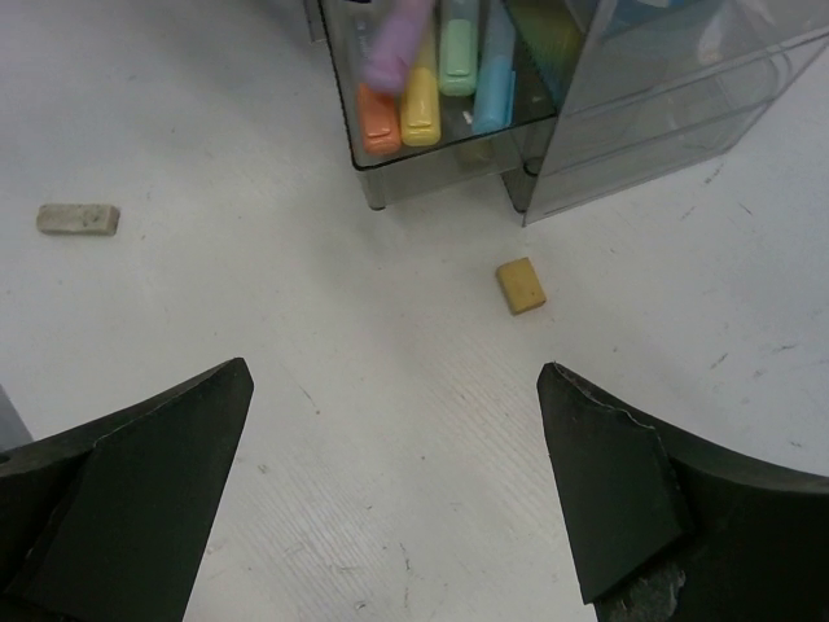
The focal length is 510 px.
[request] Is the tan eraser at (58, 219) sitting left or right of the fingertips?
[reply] left
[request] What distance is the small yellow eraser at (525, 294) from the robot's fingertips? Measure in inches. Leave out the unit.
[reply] 7.7
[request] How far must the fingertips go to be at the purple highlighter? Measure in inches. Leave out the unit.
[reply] 8.2
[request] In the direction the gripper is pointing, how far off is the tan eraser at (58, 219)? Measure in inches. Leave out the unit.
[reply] 7.9
